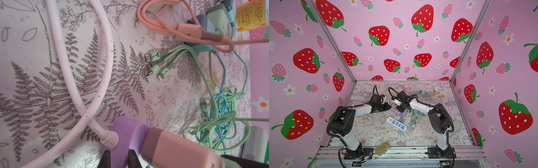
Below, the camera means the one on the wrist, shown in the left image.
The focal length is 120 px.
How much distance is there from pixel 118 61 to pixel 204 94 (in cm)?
21.7

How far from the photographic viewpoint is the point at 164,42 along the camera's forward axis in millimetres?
182

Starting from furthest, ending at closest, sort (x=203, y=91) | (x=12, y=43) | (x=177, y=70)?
(x=203, y=91) → (x=177, y=70) → (x=12, y=43)

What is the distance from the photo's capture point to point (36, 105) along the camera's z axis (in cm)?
8.0

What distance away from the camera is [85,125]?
0.308ft

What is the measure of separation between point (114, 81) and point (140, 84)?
38mm

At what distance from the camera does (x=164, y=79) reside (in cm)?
18.1

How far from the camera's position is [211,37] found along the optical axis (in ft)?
0.404

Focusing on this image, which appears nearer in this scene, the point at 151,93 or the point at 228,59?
the point at 151,93

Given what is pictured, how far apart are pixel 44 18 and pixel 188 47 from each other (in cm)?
20.0

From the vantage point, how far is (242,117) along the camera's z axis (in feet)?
1.557

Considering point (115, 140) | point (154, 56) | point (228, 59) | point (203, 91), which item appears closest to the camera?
point (115, 140)

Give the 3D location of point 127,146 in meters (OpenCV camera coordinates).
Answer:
(-0.006, 0.047, 0.098)

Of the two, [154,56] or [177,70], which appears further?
[177,70]

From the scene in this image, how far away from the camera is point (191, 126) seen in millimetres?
232

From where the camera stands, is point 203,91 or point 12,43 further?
point 203,91

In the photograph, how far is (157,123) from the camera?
0.558 feet

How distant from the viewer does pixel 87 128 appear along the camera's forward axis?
0.346 feet

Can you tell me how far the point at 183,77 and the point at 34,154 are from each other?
21.1cm

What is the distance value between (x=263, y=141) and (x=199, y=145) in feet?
1.778

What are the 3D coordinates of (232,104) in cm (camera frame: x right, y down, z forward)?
(23.0, 4.6, 32.3)

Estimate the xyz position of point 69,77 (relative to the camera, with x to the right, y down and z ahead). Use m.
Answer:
(-0.052, -0.005, 0.091)

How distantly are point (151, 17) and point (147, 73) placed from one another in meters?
0.069
